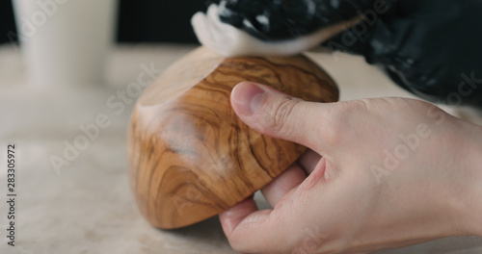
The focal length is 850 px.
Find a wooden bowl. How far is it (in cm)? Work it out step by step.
Pixel: (211, 136)
Edges: (136, 199), (304, 57)
Size in the image = sqrt((304 - 136)^2 + (199 - 57)^2) = 220 px
Actual size: about 12.0 cm
Distance = focal length * actual size / size in the image = 850 * 12.0 / 220 = 46.4 cm
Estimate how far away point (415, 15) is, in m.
0.459
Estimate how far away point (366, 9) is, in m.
0.457
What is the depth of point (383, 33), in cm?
46.9
